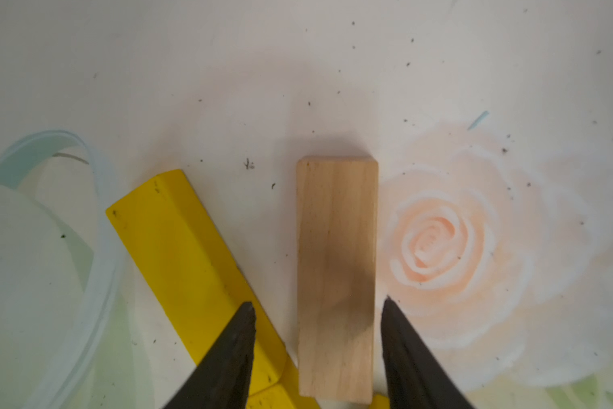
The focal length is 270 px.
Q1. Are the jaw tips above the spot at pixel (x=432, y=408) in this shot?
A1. Yes.

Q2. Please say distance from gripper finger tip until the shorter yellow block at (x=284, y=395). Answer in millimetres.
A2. The distance from the fingertips to the shorter yellow block at (x=284, y=395) is 46 mm.

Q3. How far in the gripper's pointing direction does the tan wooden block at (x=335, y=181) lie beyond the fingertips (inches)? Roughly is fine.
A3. Counting only the direction the gripper points, the tan wooden block at (x=335, y=181) is ahead of the jaw tips by 1 in.

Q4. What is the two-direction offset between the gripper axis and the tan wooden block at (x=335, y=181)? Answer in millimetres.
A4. To center the tan wooden block at (x=335, y=181) on the tool axis, the gripper moves 5 mm to the right and 38 mm up.

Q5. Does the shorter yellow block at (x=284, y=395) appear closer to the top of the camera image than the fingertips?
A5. No.

